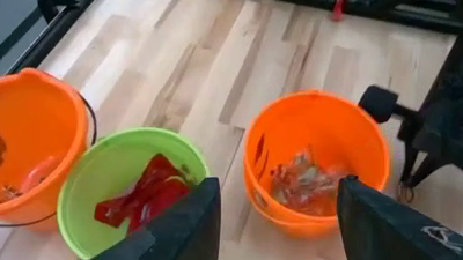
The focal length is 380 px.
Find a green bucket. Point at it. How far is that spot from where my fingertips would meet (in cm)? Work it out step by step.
Where the fingertips would meet: at (281, 194), depth ≈ 11.0 cm
Green bucket: at (108, 170), depth ≈ 41.4 cm
Forward = object depth − fingertip depth = 41.4 − 11.0 = 30.4 cm
Right of the fingertips ≈ -16.3 cm
Down from the fingertips ≈ 2.7 cm
Total distance = √(forward² + right² + down²) = √(30.4² + (-16.3)² + 2.7²) = 34.6 cm
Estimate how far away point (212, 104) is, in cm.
55.4
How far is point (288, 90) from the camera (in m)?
0.566
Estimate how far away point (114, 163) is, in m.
0.415
